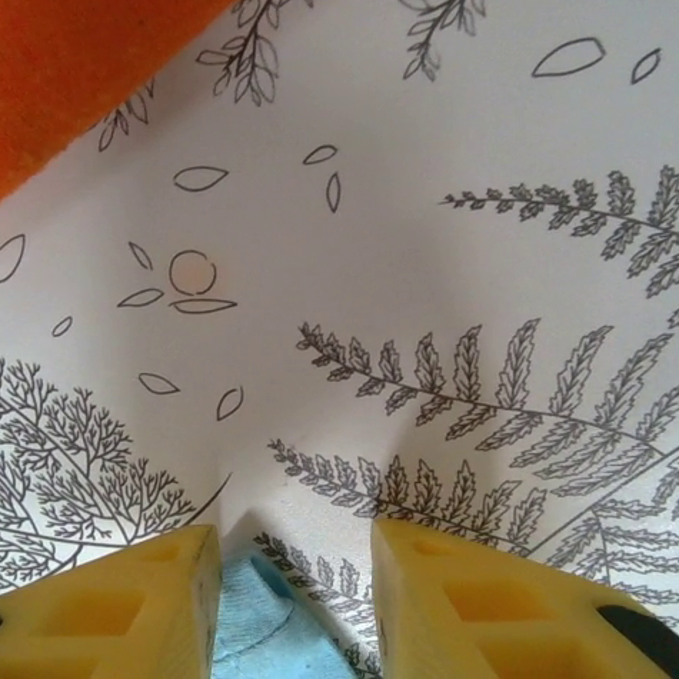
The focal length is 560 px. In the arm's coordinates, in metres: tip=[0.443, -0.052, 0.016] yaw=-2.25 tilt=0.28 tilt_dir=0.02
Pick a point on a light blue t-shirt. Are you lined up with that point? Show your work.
Light blue t-shirt: pixel (262, 622)
Where the gripper would land: (296, 542)
Offset right in the picture ≈ -0.006 m
Offset up in the picture ≈ -0.015 m
Picture right, in the arm's axes = (cos(yaw), sin(yaw)) = (cos(-2.25), sin(-2.25)) = (-0.628, -0.778)
Picture up, in the arm's axes = (-sin(yaw), cos(yaw)) = (0.778, -0.628)
Move = offset right × picture right + offset up × picture up = -0.006 × (-0.628, -0.778) + (-0.015) × (0.778, -0.628) = (-0.008, 0.014) m
New position = tip + move = (0.443, -0.052) + (-0.008, 0.014) = (0.435, -0.038) m
Length of the move = √((-0.008)² + 0.014²) = 0.016 m
Lined up (within 0.02 m)? 0.016 < 0.02, so yes
